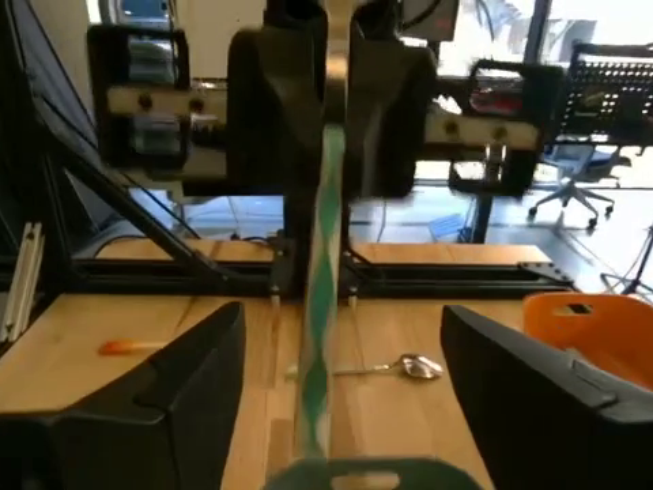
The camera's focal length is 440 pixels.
Input: Pick the nearer of the spot at pixel (544,238) and the spot at pixel (278,76). Tell me briefly.
Output: the spot at pixel (278,76)
Input: how much further is the spot at pixel (591,230) than the spot at pixel (271,268) from the cam
Answer in a sentence.
Output: The spot at pixel (591,230) is farther by 242.0 centimeters.
